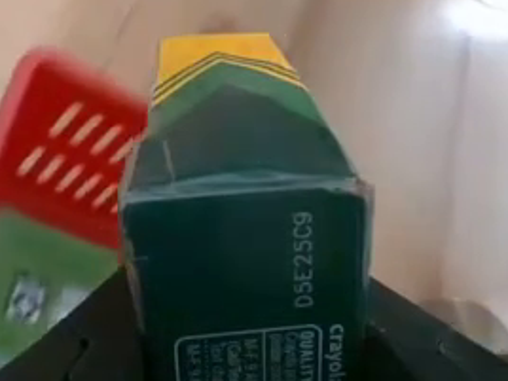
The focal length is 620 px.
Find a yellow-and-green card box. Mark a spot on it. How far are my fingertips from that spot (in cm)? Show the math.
Where the fingertips would meet: at (249, 274), depth ≈ 10.9 cm
Yellow-and-green card box: at (245, 194), depth ≈ 6.4 cm
Forward = object depth − fingertip depth = 6.4 − 10.9 = -4.5 cm
Right of the fingertips ≈ -0.5 cm
Down from the fingertips ≈ -1.6 cm
Distance = √(forward² + right² + down²) = √((-4.5)² + (-0.5)² + (-1.6)²) = 4.8 cm
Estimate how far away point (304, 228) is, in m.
0.066
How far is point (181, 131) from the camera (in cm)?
7.8
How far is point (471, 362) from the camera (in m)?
0.067
